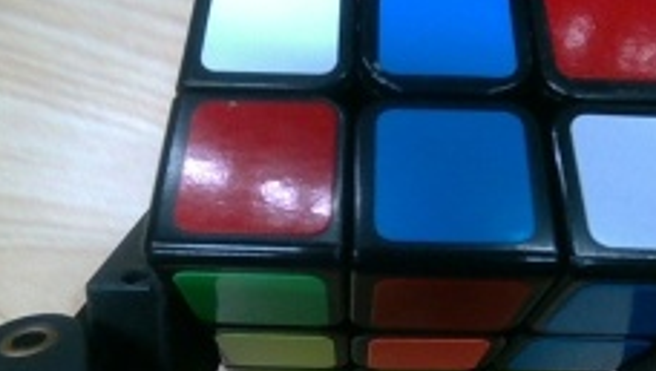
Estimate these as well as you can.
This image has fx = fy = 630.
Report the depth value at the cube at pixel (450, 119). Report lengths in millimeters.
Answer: Roughly 63 millimeters from the viewpoint.
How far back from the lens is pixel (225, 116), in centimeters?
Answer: I'd estimate 6 centimeters.
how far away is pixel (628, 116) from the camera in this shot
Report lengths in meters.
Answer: Roughly 0.06 meters.
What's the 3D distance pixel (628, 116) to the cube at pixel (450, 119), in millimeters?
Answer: It comes to 18 millimeters.
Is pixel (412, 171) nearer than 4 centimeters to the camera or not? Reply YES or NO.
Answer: NO
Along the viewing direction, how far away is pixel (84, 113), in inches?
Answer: About 6 inches from the camera.
